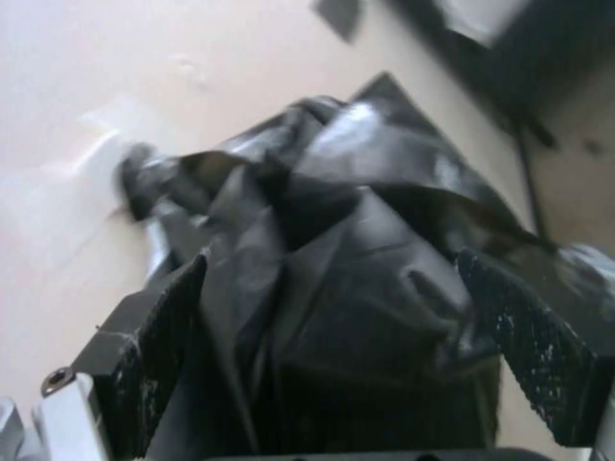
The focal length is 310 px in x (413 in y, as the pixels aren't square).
Query: Pick the nearer of the surface at (x=489, y=91) and the surface at (x=578, y=31).
Result: The surface at (x=578, y=31)
Query: How far from the camera would you say the surface at (x=572, y=33) is in metres?
Result: Approximately 0.572 metres
Query: Please verify whether the lens is less than 0.3 metres from the surface at (x=519, y=91). Write 1 for yes and 0 for no.
Result: 0
